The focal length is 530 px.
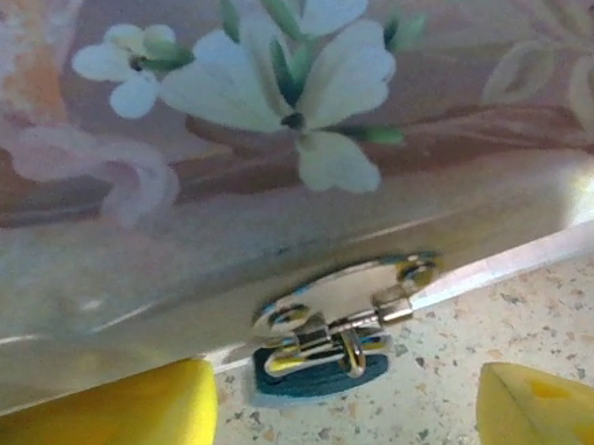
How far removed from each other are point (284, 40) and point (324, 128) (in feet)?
0.042

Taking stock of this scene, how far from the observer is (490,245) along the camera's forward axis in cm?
6.3

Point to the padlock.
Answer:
(317, 366)

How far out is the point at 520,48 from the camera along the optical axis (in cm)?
6.2

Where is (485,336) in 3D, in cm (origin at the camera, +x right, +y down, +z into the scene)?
(4.8, 2.9, 13.4)

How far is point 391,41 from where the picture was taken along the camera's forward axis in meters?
0.062

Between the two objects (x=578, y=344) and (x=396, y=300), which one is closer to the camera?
(x=396, y=300)

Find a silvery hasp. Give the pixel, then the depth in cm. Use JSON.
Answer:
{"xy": [339, 307], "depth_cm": 6.6}

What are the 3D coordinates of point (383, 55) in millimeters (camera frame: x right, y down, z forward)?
(10, -20, 61)

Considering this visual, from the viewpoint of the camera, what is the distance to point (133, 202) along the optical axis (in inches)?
2.15

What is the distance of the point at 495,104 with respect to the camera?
2.31 inches

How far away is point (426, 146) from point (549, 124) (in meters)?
0.015

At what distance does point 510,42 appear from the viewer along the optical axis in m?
0.062

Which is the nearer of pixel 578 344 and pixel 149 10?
pixel 149 10

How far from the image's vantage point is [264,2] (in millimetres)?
64

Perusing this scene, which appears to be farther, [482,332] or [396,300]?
[482,332]

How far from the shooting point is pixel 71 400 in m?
0.079
